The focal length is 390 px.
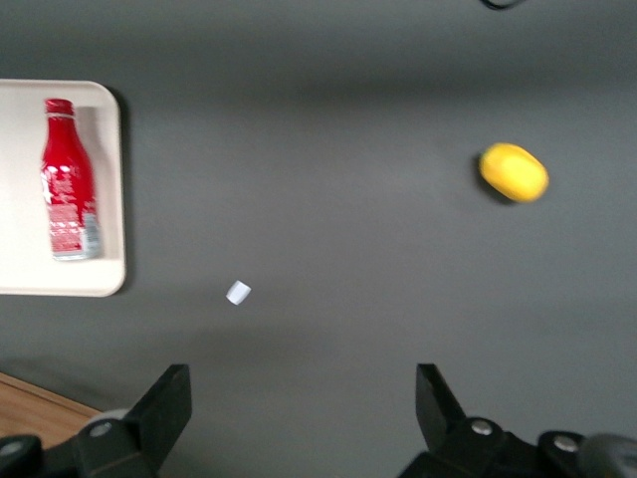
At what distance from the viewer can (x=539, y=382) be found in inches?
20.02

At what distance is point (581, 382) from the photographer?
1.668 feet

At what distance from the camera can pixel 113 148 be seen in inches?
18.93

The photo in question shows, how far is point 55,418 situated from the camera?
471 millimetres

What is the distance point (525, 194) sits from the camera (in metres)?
0.442

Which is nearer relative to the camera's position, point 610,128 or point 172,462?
point 610,128

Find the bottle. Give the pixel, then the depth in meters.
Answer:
(66, 179), 0.455 meters

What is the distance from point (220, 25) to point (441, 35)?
270 mm

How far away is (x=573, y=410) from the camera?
513 mm

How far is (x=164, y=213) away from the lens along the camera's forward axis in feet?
1.604

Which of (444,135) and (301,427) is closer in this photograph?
(444,135)

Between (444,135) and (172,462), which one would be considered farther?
(172,462)

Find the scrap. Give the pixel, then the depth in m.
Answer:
(238, 292), 0.498 m

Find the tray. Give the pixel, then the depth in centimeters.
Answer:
(60,280), 49.6 centimeters

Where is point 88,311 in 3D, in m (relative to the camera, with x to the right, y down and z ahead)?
(-0.310, 0.094, 0.501)

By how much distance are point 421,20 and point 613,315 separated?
451mm

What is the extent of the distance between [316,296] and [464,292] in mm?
192

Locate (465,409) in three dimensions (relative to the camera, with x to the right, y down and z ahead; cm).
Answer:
(19.1, 22.9, 51.2)

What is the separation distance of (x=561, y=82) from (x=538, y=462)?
0.512m

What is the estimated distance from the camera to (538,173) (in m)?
0.434
